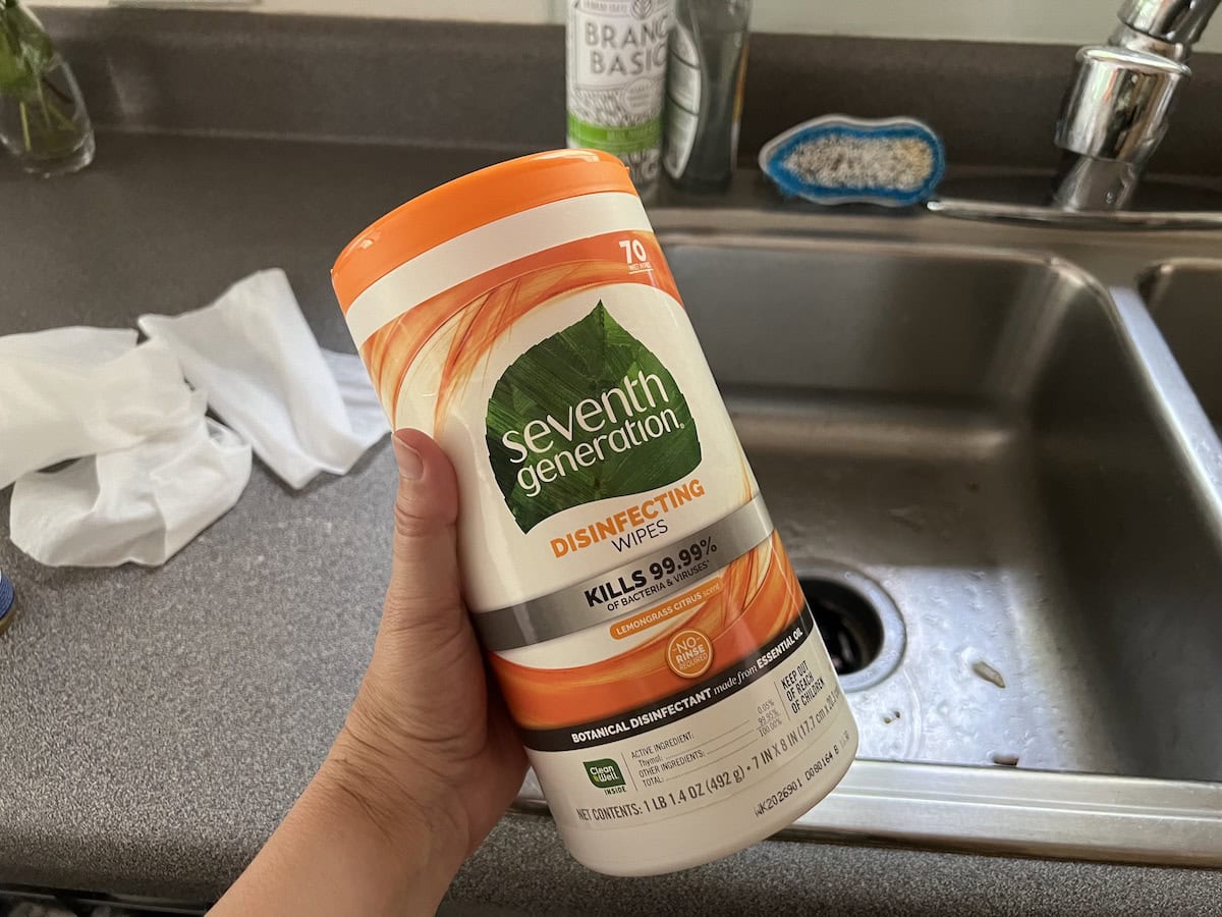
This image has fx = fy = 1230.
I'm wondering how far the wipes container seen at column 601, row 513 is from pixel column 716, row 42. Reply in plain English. The Euclidean distance from pixel column 716, row 42 to the wipes container seen at column 601, row 513 measures 14.5 inches.
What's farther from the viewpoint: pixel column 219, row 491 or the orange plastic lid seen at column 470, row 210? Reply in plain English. Comparing how far pixel column 219, row 491 and the orange plastic lid seen at column 470, row 210 are from the camera, the farther is pixel column 219, row 491.
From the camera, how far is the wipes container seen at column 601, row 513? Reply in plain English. Looking through the camera, the wipes container seen at column 601, row 513 is about 14.7 inches away.
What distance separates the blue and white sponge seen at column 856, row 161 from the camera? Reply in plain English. Along the camera's viewing axis, the blue and white sponge seen at column 856, row 161 is 27.3 inches out.
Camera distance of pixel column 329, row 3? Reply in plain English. From where the picture was taken, pixel column 329, row 3 is about 29.9 inches away.
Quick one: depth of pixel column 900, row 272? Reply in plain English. In camera coordinates, pixel column 900, row 272 has a depth of 27.7 inches.
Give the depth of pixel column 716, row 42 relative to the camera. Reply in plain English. In camera coordinates, pixel column 716, row 42 has a depth of 25.6 inches.
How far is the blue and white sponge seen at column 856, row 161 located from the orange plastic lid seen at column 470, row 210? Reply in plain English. From the blue and white sponge seen at column 856, row 161 to the orange plastic lid seen at column 470, row 210 it is 15.1 inches.
